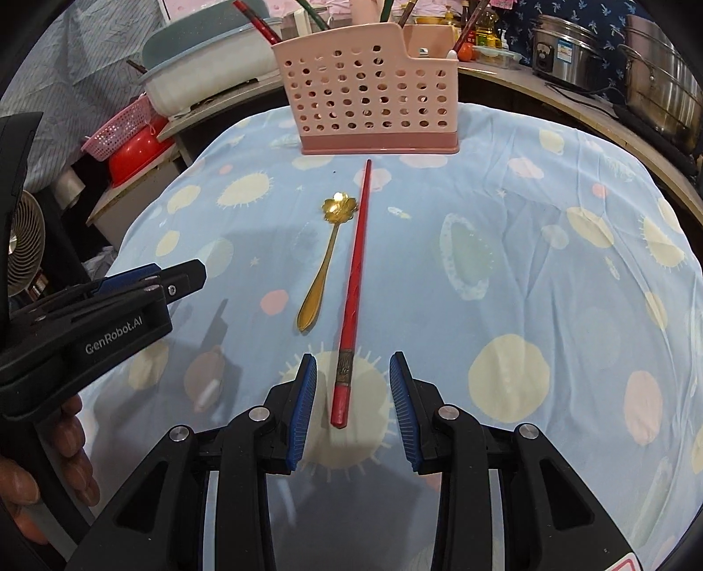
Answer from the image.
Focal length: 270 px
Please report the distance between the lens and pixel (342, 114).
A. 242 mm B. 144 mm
A
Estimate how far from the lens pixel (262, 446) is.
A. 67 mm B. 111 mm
A
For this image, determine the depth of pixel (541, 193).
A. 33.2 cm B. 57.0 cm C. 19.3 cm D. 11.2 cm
C
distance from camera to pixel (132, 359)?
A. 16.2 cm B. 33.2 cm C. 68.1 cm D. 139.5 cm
A
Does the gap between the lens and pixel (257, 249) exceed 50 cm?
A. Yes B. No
B
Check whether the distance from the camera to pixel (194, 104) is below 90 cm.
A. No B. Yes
B
